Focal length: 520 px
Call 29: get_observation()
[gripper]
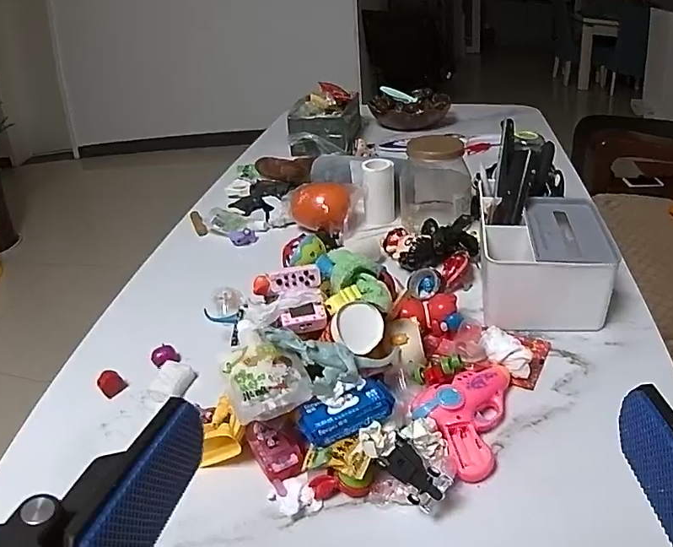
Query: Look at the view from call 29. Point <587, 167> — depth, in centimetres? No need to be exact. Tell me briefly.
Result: 178 centimetres.
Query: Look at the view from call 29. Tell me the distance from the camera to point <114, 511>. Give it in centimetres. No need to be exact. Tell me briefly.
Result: Roughly 8 centimetres from the viewpoint.
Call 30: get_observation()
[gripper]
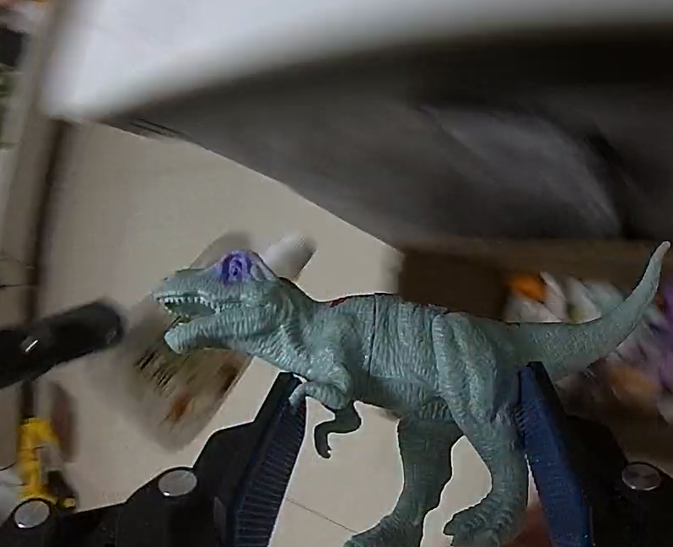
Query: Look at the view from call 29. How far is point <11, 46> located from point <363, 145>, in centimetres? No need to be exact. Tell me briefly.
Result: 389 centimetres or so.
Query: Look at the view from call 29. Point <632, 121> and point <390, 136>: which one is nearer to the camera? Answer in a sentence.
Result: The closer one is point <390, 136>.
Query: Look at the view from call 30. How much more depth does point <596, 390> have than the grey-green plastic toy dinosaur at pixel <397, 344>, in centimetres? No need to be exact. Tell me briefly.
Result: About 52 centimetres.
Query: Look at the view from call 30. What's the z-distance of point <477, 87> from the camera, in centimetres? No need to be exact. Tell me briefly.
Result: Around 20 centimetres.
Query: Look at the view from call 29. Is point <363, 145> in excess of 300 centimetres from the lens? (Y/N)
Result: N
